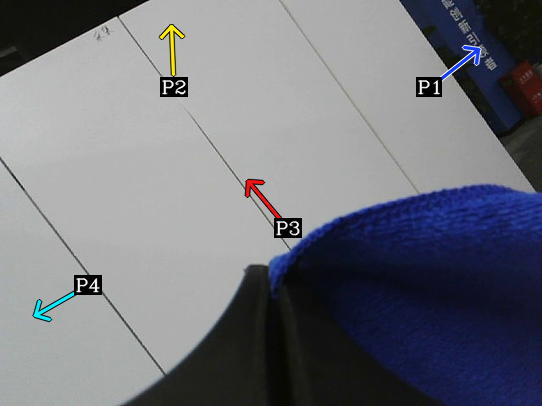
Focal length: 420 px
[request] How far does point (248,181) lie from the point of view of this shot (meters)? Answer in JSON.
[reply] {"estimate_m": 1.023}
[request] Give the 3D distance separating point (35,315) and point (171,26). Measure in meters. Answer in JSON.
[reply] {"estimate_m": 0.709}
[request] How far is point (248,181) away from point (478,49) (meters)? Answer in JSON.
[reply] {"estimate_m": 3.305}
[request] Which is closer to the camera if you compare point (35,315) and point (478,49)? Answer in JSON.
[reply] {"estimate": "point (35,315)"}
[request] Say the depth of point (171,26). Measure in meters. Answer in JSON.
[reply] {"estimate_m": 1.023}
